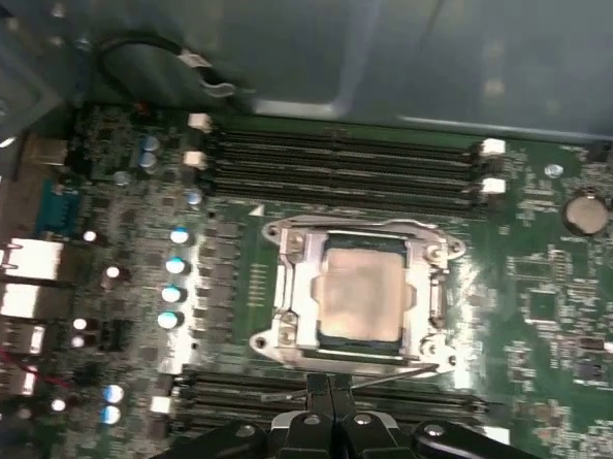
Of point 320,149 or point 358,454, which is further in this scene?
point 320,149

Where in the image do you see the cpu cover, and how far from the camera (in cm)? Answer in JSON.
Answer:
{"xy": [291, 294], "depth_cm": 19.9}

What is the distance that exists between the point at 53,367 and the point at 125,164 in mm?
107

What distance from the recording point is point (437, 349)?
19.3 centimetres

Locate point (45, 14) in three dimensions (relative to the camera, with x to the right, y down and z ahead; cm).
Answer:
(-9.7, -8.0, 15.1)

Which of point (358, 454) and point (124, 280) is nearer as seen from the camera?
point (358, 454)

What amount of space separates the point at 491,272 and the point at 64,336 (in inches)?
8.45

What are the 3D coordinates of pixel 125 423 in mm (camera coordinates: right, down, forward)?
(-86, 92, 190)

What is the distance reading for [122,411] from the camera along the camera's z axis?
0.189m

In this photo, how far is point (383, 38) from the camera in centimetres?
15.7

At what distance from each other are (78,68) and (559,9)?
188mm

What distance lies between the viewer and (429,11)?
14.1 centimetres

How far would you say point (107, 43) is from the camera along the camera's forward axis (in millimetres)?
165

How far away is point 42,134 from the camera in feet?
0.641

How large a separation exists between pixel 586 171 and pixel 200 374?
0.740 ft

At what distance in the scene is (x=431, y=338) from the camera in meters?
0.195

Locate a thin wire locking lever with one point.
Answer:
(399, 376)

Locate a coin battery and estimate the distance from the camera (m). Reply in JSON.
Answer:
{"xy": [585, 214], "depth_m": 0.208}

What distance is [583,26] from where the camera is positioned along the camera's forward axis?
5.55 inches

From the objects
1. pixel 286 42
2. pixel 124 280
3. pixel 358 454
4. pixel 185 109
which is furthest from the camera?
pixel 185 109
